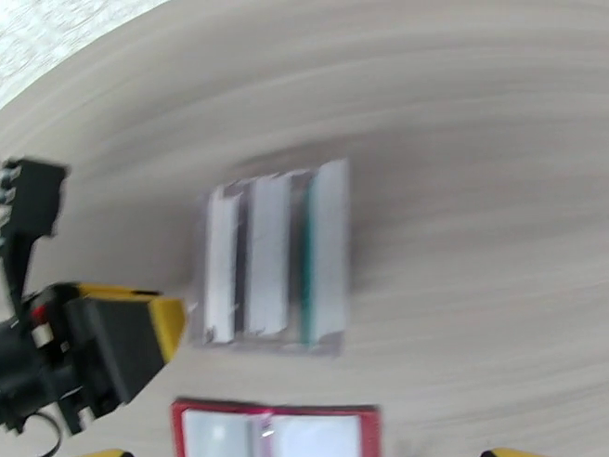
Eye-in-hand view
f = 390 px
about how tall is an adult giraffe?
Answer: roughly 4.5 to 5.5 meters
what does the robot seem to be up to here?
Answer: moving around over items on a table
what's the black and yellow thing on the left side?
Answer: it looks like part of a robot gripper.
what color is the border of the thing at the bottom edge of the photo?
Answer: it's red.
